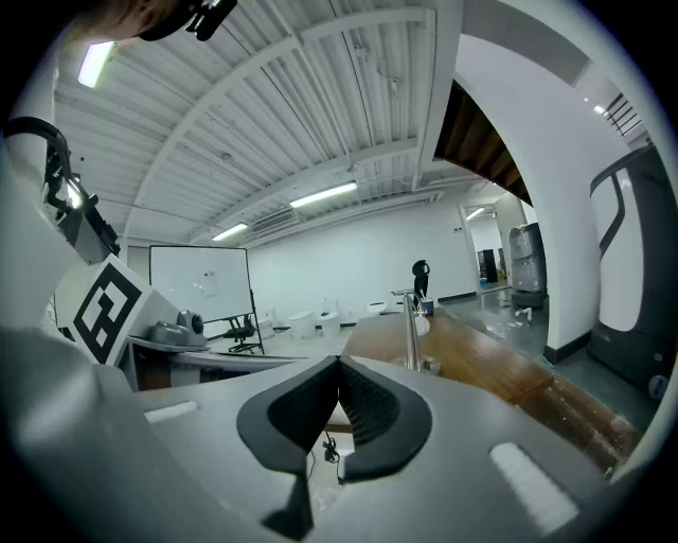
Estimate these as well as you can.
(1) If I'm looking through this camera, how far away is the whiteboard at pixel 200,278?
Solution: It's 59.6 inches away.
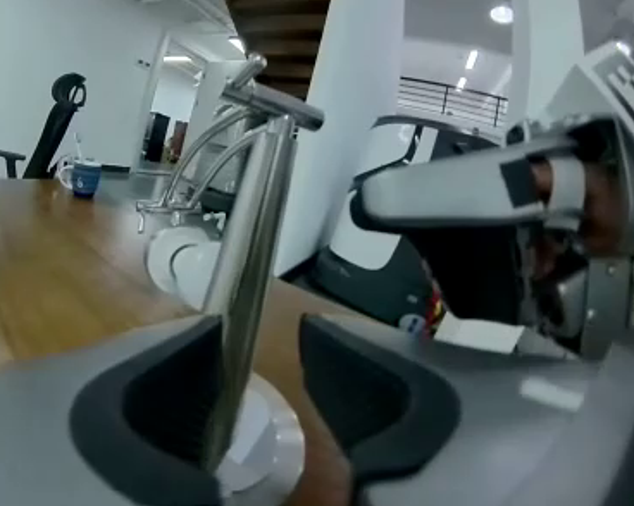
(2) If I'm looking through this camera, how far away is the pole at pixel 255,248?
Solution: It's 4.7 inches away.
